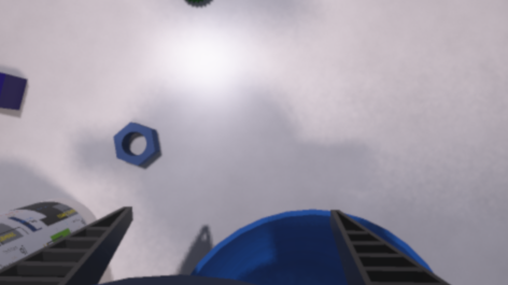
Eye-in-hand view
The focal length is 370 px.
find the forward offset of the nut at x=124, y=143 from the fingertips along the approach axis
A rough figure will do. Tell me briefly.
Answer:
11 centimetres.
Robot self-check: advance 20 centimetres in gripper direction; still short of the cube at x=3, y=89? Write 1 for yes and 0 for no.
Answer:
0
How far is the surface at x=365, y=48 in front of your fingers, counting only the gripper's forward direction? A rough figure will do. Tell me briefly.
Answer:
About 14 centimetres along the axis.
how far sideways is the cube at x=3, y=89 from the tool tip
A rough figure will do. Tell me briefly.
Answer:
16 centimetres left, approximately.
